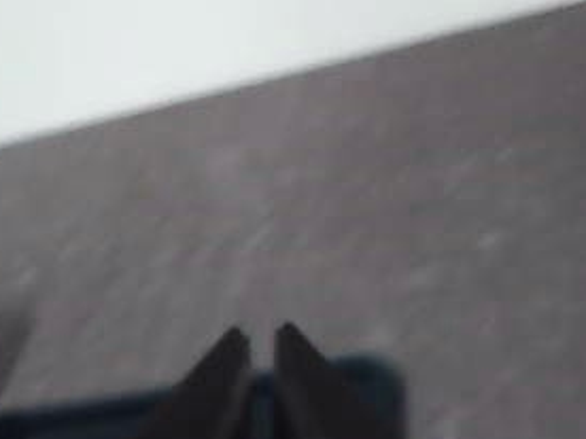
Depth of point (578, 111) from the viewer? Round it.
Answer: 0.62 m
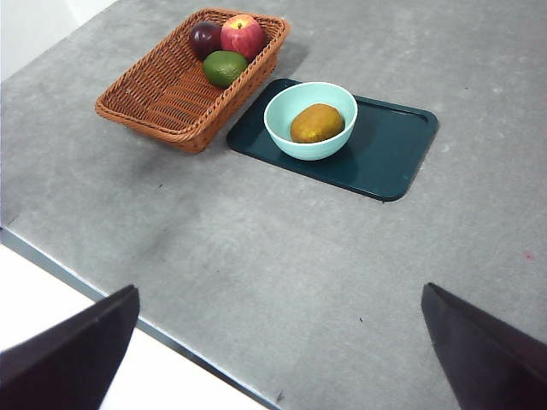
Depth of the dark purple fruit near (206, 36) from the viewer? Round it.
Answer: 0.62 m
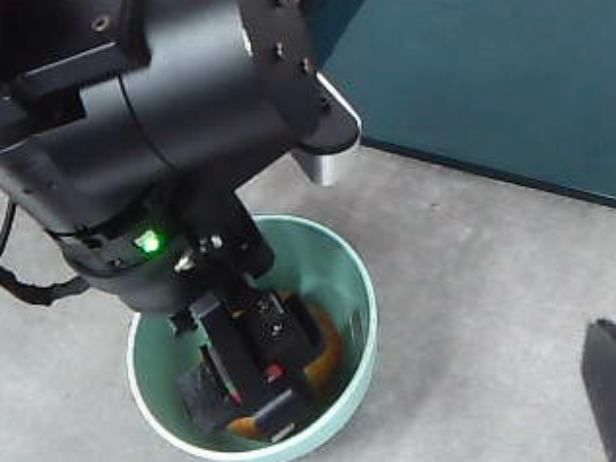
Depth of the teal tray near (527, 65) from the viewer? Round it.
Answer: 0.50 m
